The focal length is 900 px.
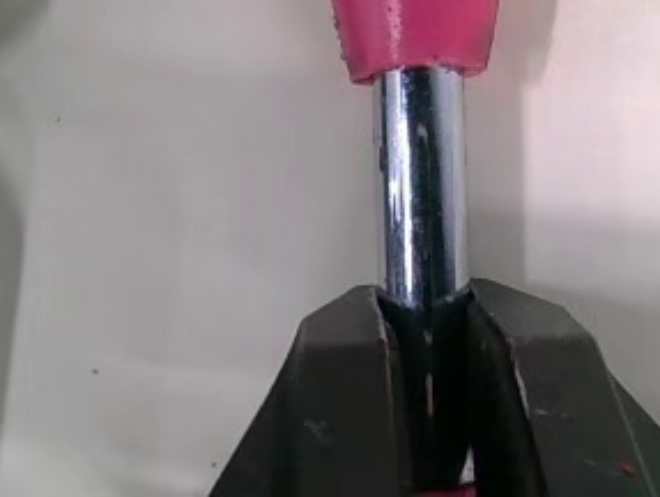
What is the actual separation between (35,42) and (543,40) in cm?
6.3

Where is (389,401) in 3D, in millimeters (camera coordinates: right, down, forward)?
(5, 12, 72)

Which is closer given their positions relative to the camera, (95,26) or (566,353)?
(566,353)

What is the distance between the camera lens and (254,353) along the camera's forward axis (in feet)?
0.36

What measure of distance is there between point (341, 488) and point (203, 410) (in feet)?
0.17

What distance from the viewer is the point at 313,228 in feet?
0.36

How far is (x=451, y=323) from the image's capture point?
0.09 metres

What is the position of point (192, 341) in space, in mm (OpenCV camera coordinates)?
(-17, 12, 112)

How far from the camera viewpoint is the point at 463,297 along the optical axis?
91mm

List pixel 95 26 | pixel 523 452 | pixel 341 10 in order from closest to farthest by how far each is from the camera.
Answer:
pixel 523 452 < pixel 341 10 < pixel 95 26

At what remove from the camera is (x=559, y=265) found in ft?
0.33

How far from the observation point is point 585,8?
100mm

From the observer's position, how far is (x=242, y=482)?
69 mm

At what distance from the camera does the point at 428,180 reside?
0.09 meters

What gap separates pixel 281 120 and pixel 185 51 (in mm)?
15

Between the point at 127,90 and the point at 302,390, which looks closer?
the point at 302,390

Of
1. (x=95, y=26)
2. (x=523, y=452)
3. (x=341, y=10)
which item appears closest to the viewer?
(x=523, y=452)

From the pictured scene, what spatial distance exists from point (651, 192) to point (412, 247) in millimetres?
29

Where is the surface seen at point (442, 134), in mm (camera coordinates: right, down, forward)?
(11, -11, 91)

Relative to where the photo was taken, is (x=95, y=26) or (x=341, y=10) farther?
(x=95, y=26)

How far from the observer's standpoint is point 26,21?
4.54 inches

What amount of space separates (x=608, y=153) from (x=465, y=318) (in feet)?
0.09

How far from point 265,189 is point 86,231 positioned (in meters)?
0.02
